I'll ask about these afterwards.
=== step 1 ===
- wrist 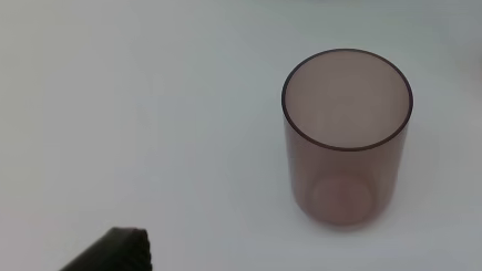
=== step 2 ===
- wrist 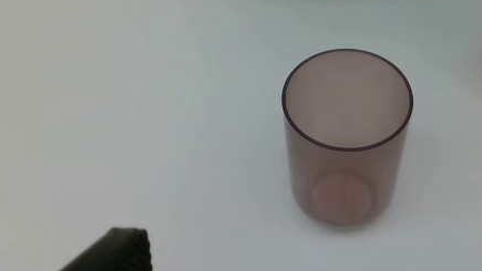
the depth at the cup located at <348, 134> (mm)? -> 413mm.
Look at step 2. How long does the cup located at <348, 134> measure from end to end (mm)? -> 109mm.
